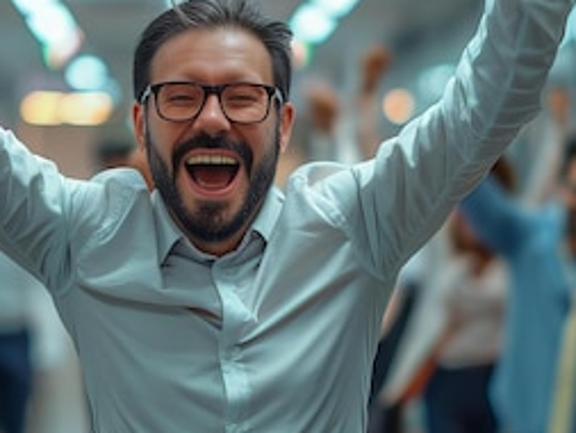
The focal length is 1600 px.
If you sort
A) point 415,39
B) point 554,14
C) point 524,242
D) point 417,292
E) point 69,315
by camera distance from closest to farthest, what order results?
1. point 554,14
2. point 69,315
3. point 524,242
4. point 417,292
5. point 415,39

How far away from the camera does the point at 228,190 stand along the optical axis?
2063mm

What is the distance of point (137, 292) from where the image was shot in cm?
211

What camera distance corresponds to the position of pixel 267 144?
2102 mm

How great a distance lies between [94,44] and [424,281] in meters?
4.93

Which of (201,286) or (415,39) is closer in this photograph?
(201,286)

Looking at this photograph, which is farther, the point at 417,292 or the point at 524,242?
the point at 417,292

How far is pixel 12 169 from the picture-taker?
2.08 metres

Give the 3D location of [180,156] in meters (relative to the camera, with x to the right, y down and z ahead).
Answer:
(-0.14, -0.08, 2.06)

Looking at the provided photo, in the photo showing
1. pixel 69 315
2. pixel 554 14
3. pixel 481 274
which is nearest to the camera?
pixel 554 14

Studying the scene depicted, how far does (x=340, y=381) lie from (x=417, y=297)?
599 cm

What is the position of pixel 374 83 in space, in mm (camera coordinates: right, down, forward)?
(254, -393, 4799)

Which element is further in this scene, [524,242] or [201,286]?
[524,242]

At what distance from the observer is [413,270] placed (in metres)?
7.74

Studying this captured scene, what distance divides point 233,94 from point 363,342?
1.28 ft

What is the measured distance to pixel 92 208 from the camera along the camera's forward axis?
2195 millimetres

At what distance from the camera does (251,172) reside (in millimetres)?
2074

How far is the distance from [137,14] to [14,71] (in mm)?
7176

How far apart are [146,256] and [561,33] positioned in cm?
62

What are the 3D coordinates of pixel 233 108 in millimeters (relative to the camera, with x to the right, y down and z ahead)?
(-71, -139, 2077)

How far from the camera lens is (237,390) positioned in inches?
81.7

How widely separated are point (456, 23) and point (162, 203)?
871 centimetres

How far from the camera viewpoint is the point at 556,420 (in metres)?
4.02
